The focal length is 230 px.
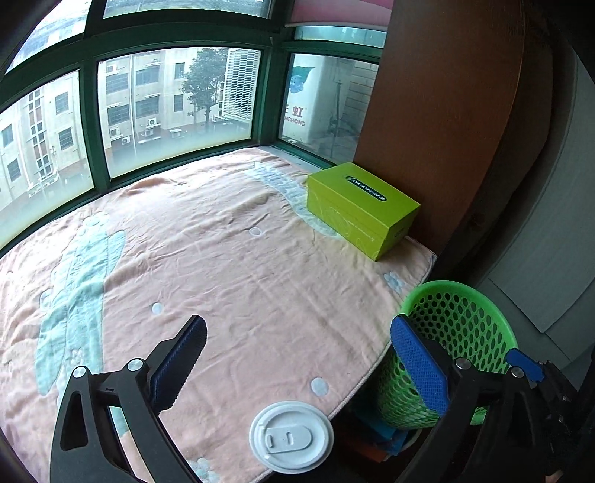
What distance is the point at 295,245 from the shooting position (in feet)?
1.40

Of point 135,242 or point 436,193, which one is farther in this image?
point 436,193

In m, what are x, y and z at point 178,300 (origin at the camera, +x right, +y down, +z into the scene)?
(-0.176, 0.071, 0.304)

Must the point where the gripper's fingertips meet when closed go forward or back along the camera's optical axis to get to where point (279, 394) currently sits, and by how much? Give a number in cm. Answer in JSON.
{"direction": "forward", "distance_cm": 10.2}

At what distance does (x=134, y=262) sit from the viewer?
332mm

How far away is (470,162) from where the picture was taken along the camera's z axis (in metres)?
0.33

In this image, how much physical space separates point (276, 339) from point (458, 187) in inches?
17.52

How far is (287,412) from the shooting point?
20.8cm

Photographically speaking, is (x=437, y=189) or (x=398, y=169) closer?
(x=437, y=189)

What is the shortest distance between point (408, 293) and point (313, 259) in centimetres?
18.5

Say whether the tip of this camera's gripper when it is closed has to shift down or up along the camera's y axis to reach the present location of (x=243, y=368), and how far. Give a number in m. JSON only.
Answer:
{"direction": "down", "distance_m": 0.108}

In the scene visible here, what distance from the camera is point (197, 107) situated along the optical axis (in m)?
0.59

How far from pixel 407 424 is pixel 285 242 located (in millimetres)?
435

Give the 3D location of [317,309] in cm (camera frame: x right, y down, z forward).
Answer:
(3.0, 8.4, 33.1)

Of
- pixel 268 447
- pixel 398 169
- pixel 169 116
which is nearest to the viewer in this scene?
pixel 268 447

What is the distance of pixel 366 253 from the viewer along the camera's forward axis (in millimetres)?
431

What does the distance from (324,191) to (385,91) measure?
27.4 cm

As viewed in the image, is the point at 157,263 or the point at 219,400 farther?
the point at 157,263

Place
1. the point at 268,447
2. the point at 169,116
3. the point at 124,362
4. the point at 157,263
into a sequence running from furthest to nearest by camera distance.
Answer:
1. the point at 169,116
2. the point at 157,263
3. the point at 124,362
4. the point at 268,447

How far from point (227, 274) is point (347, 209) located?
24.6 centimetres

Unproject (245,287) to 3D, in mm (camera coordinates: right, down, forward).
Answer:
(-78, 53, 342)

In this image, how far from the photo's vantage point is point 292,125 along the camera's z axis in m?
1.00

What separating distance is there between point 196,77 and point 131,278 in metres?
0.62

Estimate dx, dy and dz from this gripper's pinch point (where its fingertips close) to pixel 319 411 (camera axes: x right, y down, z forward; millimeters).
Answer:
(26, 147, 85)

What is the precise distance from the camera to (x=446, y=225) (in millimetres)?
425

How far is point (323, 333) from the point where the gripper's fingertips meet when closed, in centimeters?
19.0

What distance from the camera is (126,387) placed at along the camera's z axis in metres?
0.05
